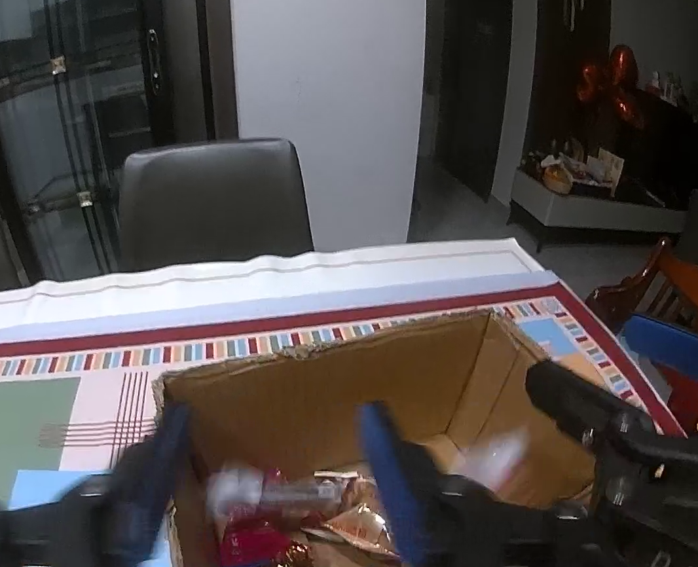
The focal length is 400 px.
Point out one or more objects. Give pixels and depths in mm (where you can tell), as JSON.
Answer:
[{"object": "dark snack stick", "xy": [280, 493]}, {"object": "open cardboard box", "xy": [319, 359], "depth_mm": 237}]

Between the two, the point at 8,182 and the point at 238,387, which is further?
the point at 8,182

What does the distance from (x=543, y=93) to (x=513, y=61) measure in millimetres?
311

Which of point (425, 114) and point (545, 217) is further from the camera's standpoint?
point (425, 114)

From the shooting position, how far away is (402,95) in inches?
47.47

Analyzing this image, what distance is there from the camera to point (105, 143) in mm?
1132

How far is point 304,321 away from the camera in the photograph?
482mm

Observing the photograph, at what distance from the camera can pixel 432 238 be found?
2.266m

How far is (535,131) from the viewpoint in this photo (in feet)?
7.249

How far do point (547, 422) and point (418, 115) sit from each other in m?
1.211

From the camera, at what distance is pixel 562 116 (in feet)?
7.102

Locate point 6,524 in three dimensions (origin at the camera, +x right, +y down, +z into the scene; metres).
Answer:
(-0.072, 0.053, 0.051)

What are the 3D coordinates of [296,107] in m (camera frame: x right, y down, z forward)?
(-0.144, -0.540, 1.147)

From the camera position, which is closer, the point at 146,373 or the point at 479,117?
the point at 146,373

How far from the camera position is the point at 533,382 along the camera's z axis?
0.134m

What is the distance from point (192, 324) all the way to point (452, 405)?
1.029ft

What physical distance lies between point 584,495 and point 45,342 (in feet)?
1.851

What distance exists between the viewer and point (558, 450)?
22.6 centimetres
